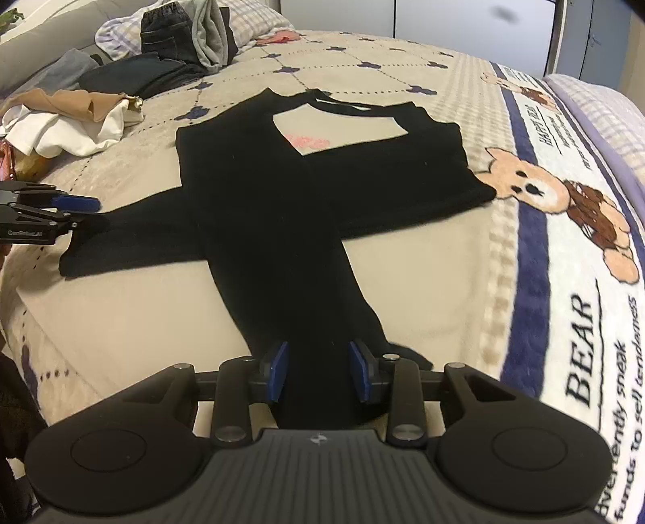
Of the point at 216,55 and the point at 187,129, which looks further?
the point at 216,55

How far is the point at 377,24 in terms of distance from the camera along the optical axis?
4.032 ft

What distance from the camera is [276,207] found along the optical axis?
0.237 m

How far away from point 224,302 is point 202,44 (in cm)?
74.6

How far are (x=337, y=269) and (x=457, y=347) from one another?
9.3cm

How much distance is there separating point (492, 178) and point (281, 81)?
45.5 cm

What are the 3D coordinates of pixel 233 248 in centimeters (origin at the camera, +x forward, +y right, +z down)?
(21.1, -6.1, -1.9)

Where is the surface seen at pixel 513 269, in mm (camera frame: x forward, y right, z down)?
(200, 154, -4)

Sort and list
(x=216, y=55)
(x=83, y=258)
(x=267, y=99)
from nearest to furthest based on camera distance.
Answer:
(x=83, y=258) < (x=267, y=99) < (x=216, y=55)

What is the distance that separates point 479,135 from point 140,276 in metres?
0.438

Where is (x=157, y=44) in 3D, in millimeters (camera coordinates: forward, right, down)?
(547, -437, -624)

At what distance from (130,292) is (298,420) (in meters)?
0.161

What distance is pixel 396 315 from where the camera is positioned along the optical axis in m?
0.183

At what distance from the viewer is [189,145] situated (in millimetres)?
314

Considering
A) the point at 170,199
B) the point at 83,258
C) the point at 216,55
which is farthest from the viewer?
the point at 216,55

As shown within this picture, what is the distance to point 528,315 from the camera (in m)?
0.175

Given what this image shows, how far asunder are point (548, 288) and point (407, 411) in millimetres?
201

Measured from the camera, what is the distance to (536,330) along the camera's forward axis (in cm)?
16.7

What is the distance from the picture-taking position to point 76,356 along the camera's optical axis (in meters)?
0.165

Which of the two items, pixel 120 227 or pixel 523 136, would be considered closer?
pixel 120 227

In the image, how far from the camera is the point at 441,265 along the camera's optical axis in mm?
203

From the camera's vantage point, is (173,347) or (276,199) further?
(276,199)

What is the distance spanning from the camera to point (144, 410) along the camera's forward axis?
0.058m
